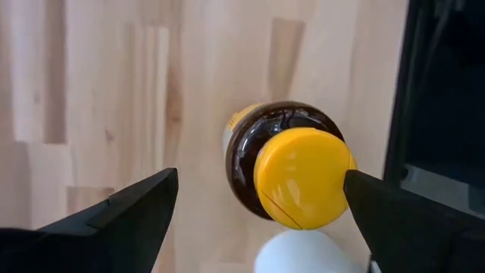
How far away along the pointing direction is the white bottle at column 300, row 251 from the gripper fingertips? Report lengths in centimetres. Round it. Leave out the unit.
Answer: 10
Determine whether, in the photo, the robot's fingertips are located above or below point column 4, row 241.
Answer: above
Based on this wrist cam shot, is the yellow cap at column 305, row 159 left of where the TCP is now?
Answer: no
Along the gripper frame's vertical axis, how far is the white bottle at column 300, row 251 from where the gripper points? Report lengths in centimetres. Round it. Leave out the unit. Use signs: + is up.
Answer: -14
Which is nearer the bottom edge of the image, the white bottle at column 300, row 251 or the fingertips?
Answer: the white bottle at column 300, row 251
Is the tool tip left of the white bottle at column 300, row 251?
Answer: yes
